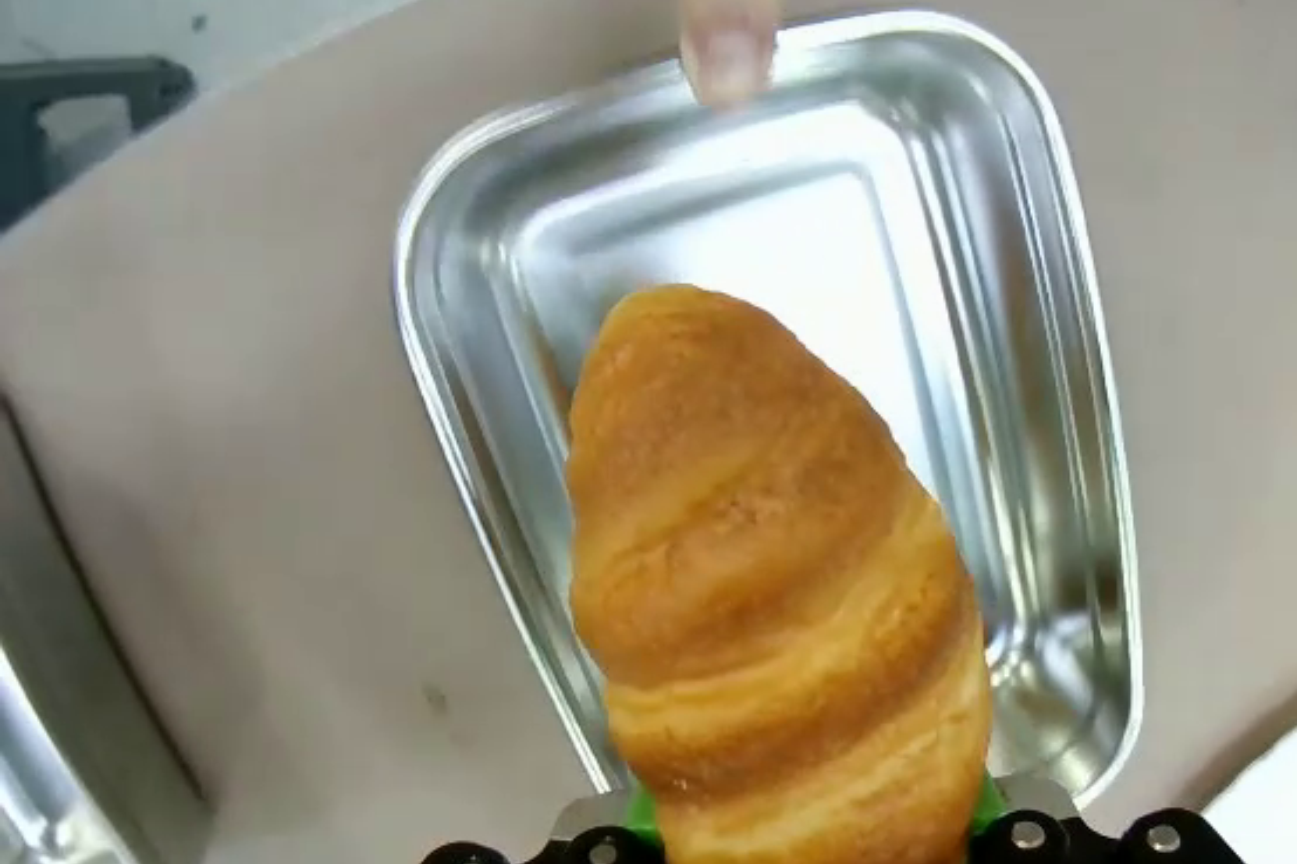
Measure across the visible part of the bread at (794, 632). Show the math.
True span: about 5.0 cm
Edges: (606, 695), (966, 575)
Span in pixels = sqrt((966 - 606)^2 + (695 - 575)^2) = 379 px
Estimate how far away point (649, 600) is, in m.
0.100
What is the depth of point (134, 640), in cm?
20.8
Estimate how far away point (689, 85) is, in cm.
13.9
